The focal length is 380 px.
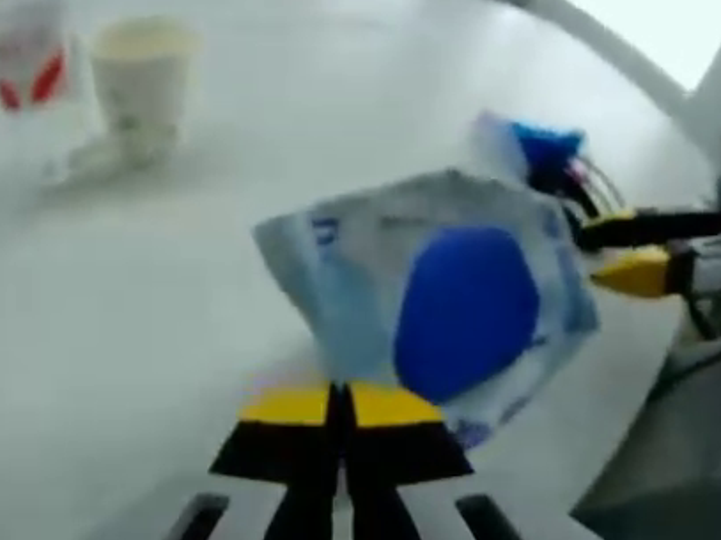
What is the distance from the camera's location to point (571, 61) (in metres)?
0.917

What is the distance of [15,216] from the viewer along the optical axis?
157mm

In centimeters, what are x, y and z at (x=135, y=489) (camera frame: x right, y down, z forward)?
(-9.0, 9.6, 11.7)

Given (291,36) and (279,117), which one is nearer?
(279,117)

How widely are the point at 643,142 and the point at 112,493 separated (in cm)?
100.3

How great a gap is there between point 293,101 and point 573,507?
37.0 centimetres

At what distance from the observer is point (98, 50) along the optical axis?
0.146 meters

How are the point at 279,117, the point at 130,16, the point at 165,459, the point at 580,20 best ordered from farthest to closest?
the point at 580,20 > the point at 130,16 > the point at 279,117 > the point at 165,459

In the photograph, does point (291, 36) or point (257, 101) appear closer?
point (257, 101)

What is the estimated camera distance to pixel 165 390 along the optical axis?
14.7 centimetres

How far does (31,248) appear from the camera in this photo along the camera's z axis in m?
0.153

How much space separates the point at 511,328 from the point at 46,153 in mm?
321

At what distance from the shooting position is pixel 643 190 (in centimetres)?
46.2

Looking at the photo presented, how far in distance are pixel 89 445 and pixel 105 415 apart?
17mm

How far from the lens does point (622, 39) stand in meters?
1.574

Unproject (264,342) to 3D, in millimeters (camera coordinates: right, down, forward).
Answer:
(-46, 36, 177)

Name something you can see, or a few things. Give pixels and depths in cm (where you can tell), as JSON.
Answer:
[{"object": "white desk", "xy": [73, 307], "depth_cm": 14.9}, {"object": "paper cup", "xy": [140, 85], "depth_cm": 16.6}, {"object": "plastic bottle", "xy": [29, 41]}, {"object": "grey pouch", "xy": [436, 303], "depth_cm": 15.6}]

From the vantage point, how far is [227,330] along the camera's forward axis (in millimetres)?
173
